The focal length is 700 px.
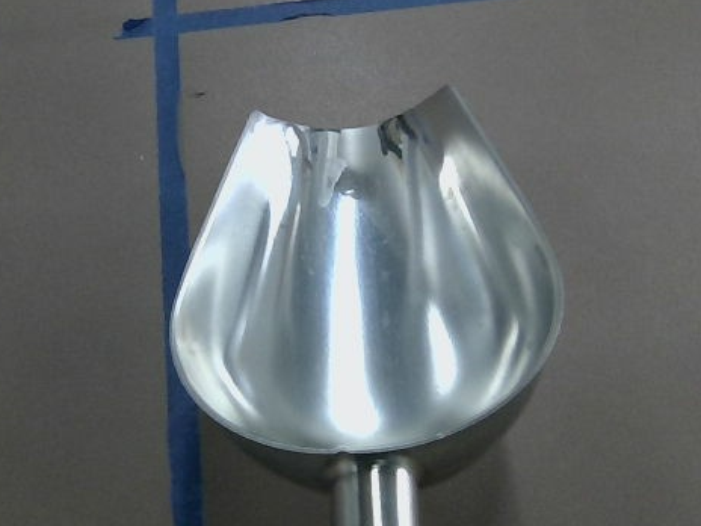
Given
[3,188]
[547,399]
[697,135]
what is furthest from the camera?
[697,135]

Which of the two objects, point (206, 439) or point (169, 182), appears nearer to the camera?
point (206, 439)

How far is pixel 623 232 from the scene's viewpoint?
0.251m

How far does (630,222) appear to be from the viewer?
25.3cm

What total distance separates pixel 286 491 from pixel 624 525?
3.97 inches

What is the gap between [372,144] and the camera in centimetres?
22.9

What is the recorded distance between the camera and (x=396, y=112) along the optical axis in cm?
26.9

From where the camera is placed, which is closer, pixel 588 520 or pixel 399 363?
pixel 399 363

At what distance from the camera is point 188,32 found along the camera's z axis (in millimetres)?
284

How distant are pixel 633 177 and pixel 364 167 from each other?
0.105 m

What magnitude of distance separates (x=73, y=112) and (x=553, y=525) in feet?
0.729

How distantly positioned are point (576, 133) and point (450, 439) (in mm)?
158

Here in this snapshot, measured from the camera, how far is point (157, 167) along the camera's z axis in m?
0.256

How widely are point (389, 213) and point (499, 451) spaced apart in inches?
3.18

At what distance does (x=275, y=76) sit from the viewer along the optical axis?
0.905 ft

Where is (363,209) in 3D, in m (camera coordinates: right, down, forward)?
(0.004, -0.017, 0.217)

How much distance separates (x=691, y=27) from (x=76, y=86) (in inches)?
9.78

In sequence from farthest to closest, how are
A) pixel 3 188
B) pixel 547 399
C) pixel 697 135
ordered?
1. pixel 697 135
2. pixel 3 188
3. pixel 547 399

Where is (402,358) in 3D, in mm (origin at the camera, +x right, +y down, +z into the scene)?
(14, 26, 189)

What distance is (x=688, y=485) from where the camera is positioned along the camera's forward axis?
215 mm

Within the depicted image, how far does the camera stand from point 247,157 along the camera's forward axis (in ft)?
0.726

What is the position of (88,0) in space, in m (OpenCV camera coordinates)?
(-0.109, -0.109, 0.289)

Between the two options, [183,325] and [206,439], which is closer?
[183,325]
